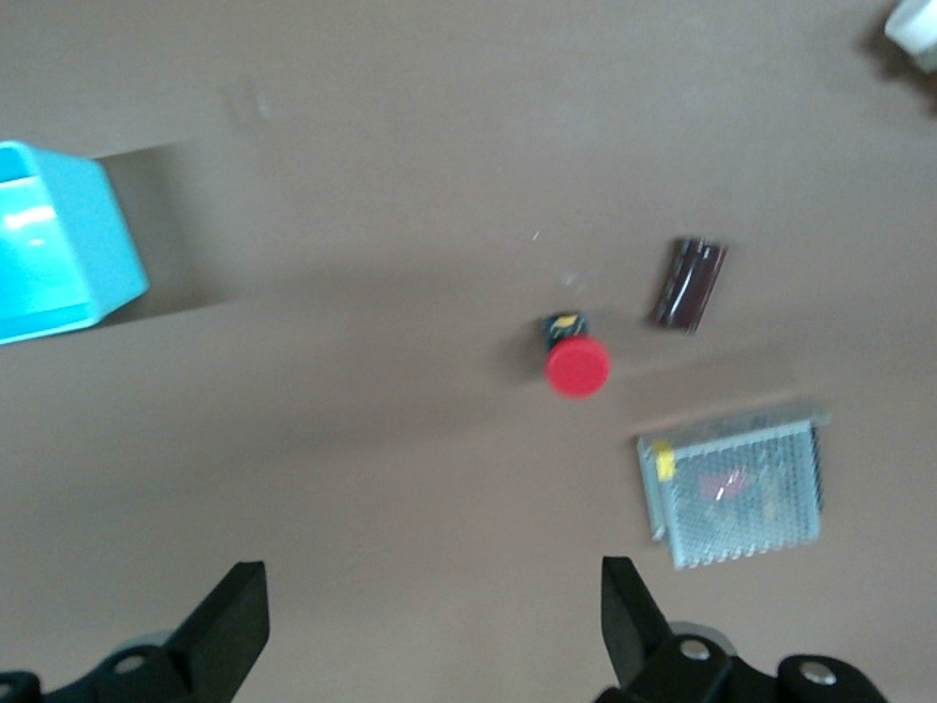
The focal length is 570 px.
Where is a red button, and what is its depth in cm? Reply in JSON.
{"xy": [577, 362], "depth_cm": 34.2}
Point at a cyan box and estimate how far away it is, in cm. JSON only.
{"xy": [53, 274], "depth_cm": 40.5}
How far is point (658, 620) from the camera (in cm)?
11.7
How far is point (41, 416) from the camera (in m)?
0.440
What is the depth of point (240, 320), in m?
0.414
